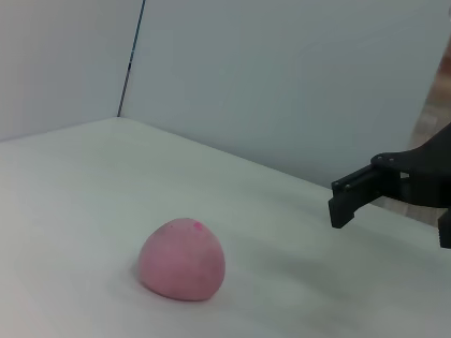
Would you say the pink fruit is wider than 10 centimetres? (yes/no)
=> No
How far is the pink fruit from where the picture was taken? In cm, please. Digits only.
=> 46.2
